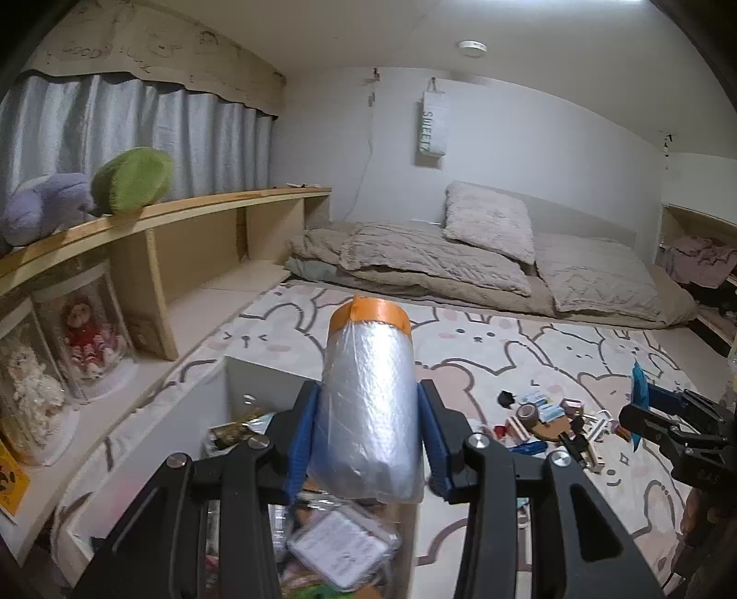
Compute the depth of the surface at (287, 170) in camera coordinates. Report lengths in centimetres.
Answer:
124.5 cm or so.
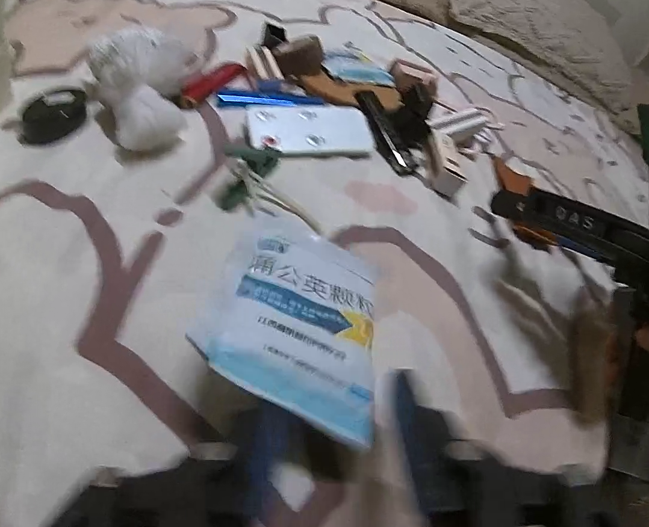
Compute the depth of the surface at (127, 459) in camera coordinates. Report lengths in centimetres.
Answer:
10.1 cm or so.
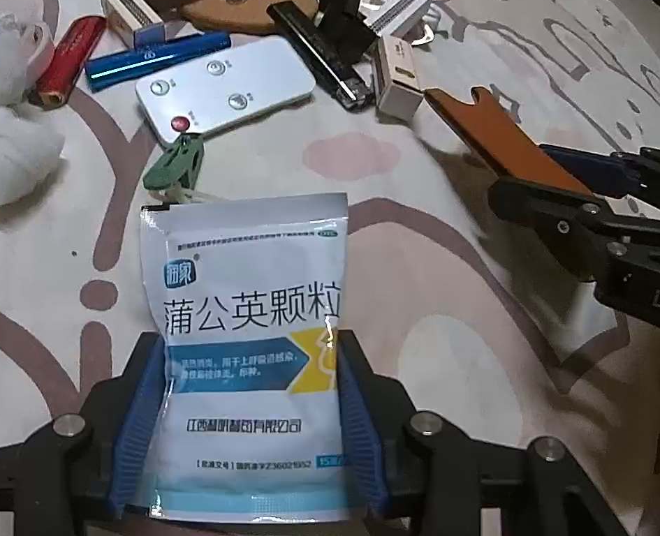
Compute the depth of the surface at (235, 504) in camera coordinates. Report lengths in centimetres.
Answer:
10.1 cm or so.
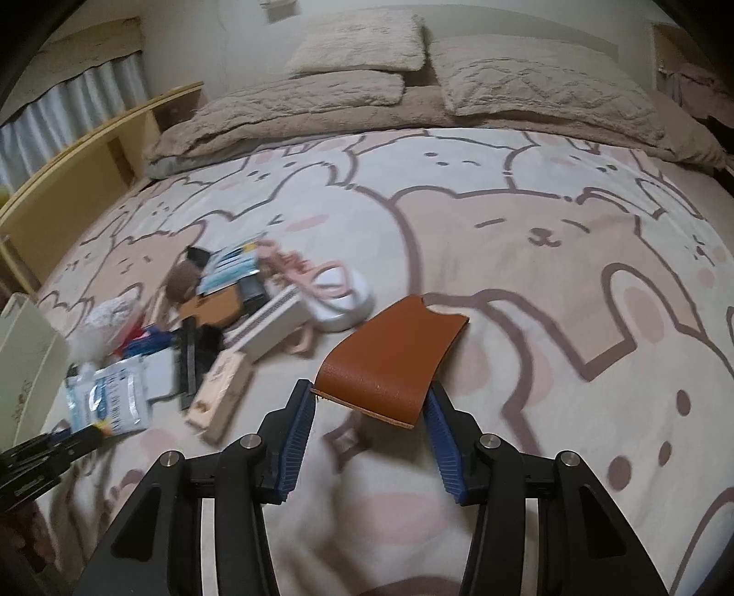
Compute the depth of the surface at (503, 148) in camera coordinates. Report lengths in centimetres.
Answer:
38.2 cm or so.
